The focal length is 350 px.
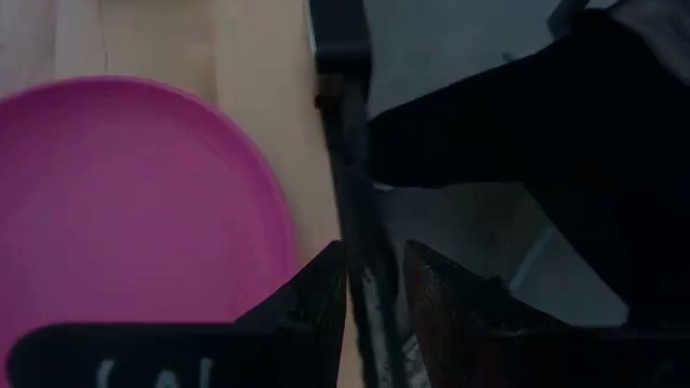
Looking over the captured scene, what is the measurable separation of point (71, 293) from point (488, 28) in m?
1.154

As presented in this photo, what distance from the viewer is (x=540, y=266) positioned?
34.27 inches

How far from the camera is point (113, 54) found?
0.688ft

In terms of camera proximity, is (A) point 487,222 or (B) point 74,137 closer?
(B) point 74,137

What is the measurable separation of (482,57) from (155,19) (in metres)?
0.978

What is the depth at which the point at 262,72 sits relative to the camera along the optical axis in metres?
0.210

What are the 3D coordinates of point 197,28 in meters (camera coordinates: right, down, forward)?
(-0.093, -0.105, 0.216)

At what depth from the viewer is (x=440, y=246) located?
2.864ft

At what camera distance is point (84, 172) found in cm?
18.5

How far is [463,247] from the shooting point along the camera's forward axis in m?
0.874

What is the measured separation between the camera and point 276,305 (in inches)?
2.57

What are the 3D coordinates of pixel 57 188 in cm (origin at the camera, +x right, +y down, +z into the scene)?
(-15.4, -0.5, 18.3)

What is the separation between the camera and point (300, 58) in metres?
0.213

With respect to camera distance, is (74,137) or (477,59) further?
(477,59)

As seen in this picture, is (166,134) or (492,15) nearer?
(166,134)

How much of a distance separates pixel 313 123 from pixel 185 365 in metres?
0.177

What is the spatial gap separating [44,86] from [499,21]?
1.150 meters
